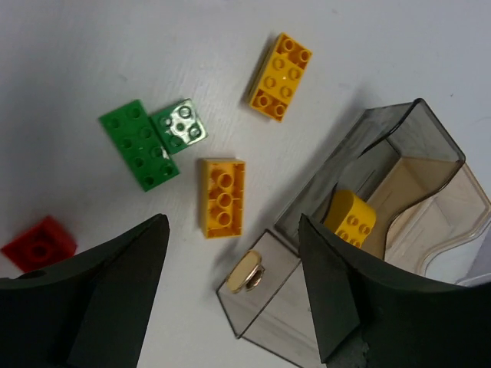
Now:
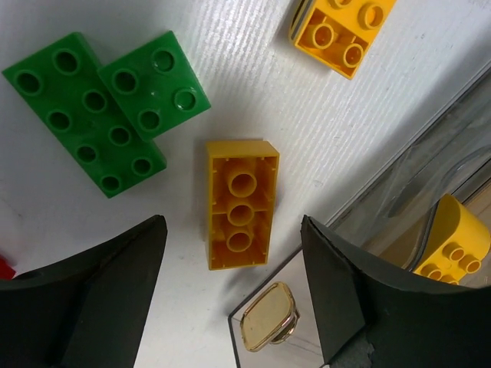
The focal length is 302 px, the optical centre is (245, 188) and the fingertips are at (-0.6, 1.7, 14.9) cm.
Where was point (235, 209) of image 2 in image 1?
[221, 197]
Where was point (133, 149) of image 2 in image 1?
[163, 160]
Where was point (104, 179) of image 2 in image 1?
[146, 178]
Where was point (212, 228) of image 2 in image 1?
[208, 209]
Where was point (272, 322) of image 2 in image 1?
[247, 272]
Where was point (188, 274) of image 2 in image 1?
[189, 252]
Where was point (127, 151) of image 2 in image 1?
[160, 161]
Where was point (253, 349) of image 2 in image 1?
[235, 290]
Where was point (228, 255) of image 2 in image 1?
[217, 228]
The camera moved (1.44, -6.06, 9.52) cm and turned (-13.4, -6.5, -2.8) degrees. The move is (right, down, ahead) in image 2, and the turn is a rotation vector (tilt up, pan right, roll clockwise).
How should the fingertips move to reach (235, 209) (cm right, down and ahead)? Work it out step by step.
In image 1: (221, 197)
Lens distortion: small
Corrected for the turn = (221, 197) rotated by (13.4, 6.5, 2.8) degrees = (257, 125)
Parallax in y = 125 - 209 = -84 px
Pixels from centre = 125 - 188 = -63 px
Depth = (focal length * move down - pixels from centre * move ahead) / parallax = (302 * (-6.06) - (-63) * 9.52) / (-84) = (-1830.12 - (-599.76)) / (-84) = -1230.36 / (-84) = 14.6 cm
Right of the camera = (x - centre x) * depth / focal length = (235 - 245) * 14.6 / 302 = -0.5 cm
Down from the camera = (y - centre y) * depth / focal length = (209 - 188) * 14.6 / 302 = 1.0 cm
Offset = (right, down, depth) - fingertips = (-0.5, 1.0, 14.6) - (-0.6, 1.7, 14.9) = (0.1, -0.7, -0.3) cm
Would the fingertips close on that exact spot? yes
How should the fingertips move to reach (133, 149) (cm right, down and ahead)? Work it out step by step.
In image 1: (163, 160)
Lens distortion: small
Corrected for the turn = (163, 160) rotated by (13.4, 6.5, 2.8) degrees = (199, 84)
Parallax in x = 199 - 133 = 66 px
Pixels from centre = 199 - 245 = -46 px
Depth = (focal length * move right - pixels from centre * move ahead) / parallax = (302 * 1.44 - (-46) * 9.52) / 66 = (434.88 - (-437.92)) / 66 = 872.8 / 66 = 13.2 cm
Right of the camera = (x - centre x) * depth / focal length = (133 - 245) * 13.2 / 302 = -4.9 cm
Down from the camera = (y - centre y) * depth / focal length = (149 - 188) * 13.2 / 302 = -1.7 cm
Offset = (right, down, depth) - fingertips = (-4.9, -1.7, 13.2) - (-0.6, 1.7, 14.9) = (-4.3, -3.4, -1.7) cm
Would the fingertips close on that exact spot? no
